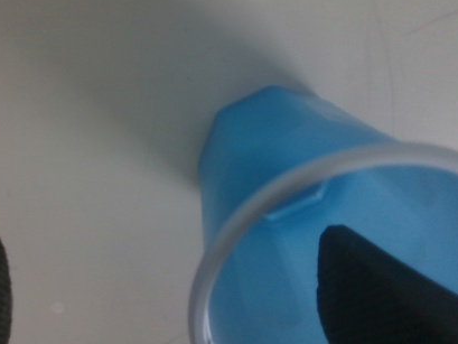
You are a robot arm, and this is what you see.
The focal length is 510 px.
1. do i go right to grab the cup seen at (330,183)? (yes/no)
Yes.
